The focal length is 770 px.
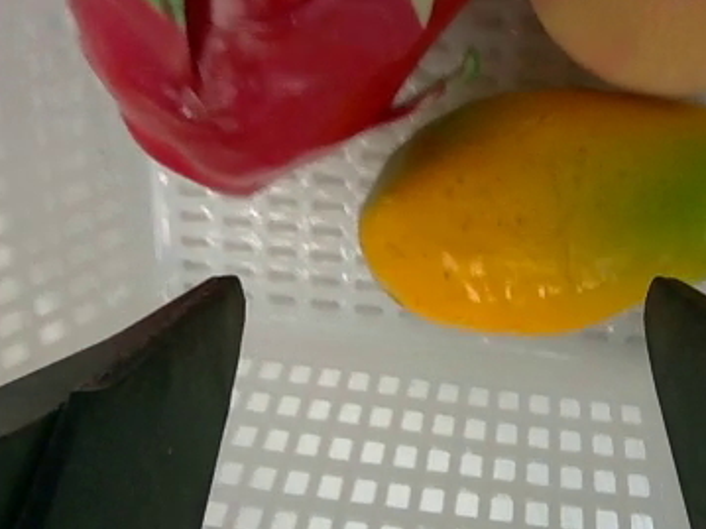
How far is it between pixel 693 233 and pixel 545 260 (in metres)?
0.038

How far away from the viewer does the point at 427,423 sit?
0.255 metres

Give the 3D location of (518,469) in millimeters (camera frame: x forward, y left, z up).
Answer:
(238, -51, -63)

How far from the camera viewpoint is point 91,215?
0.255 metres

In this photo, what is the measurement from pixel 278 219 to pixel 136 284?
2.19 inches

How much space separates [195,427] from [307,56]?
0.074 meters

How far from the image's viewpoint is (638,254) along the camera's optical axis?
7.24 inches

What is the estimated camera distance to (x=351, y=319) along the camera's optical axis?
11.08 inches

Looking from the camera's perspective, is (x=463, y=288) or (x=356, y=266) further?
(x=356, y=266)

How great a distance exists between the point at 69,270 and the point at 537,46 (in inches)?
6.28

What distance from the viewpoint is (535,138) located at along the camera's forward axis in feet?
0.609

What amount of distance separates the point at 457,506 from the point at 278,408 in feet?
0.223

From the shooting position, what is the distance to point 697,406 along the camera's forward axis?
11.6cm

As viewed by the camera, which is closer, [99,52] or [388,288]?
[99,52]

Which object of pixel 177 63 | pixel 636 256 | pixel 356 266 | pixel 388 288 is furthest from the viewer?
pixel 356 266

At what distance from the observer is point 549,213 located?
0.601ft

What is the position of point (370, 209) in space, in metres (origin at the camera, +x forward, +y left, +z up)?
(0.210, -0.005, 0.015)

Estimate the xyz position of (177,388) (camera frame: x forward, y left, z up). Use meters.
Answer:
(0.121, 0.026, -0.018)

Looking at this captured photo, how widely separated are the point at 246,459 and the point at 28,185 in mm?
103

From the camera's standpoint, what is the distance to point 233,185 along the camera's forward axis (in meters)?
0.194

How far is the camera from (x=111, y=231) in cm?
26.4

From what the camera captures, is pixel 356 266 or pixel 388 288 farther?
pixel 356 266

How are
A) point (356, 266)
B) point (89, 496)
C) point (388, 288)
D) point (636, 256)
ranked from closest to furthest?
point (89, 496) < point (636, 256) < point (388, 288) < point (356, 266)
